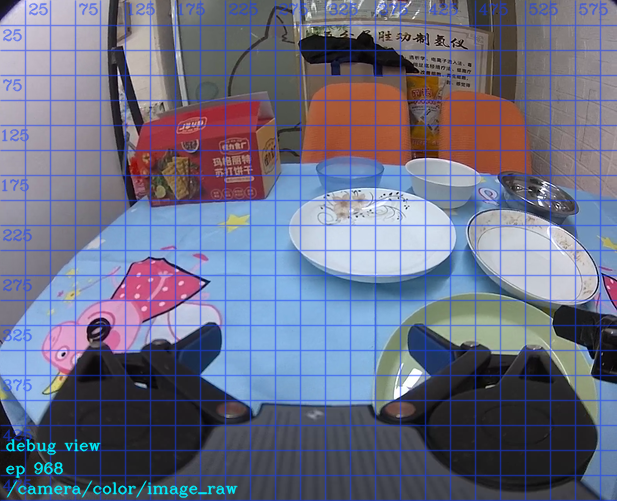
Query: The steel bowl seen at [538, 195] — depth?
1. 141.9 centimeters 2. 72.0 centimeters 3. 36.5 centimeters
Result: 3. 36.5 centimeters
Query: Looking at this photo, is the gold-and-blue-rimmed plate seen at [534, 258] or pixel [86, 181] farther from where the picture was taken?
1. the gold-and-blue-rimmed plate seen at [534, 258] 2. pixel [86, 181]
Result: 2. pixel [86, 181]
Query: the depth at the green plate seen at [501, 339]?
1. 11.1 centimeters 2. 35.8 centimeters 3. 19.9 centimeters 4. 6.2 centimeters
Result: 3. 19.9 centimeters
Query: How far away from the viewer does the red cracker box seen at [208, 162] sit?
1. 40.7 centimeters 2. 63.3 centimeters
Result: 1. 40.7 centimeters
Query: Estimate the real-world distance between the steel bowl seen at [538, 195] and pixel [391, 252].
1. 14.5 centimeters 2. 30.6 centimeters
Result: 2. 30.6 centimeters
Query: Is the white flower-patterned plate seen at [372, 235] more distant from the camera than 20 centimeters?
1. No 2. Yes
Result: 2. Yes
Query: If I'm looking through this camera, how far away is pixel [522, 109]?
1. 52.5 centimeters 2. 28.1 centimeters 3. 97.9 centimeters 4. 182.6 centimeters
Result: 3. 97.9 centimeters
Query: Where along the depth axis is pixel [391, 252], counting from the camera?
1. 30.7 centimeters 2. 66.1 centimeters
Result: 1. 30.7 centimeters
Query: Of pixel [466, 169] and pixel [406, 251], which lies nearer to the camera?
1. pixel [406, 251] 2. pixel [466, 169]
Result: 1. pixel [406, 251]
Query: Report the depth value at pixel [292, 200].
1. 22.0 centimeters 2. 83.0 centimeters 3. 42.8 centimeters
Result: 3. 42.8 centimeters
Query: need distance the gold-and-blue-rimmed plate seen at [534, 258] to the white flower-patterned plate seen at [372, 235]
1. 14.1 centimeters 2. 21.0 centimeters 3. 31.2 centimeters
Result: 2. 21.0 centimeters
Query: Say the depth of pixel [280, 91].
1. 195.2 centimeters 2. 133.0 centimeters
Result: 2. 133.0 centimeters
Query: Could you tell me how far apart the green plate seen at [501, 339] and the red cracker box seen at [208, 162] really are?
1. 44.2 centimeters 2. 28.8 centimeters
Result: 1. 44.2 centimeters
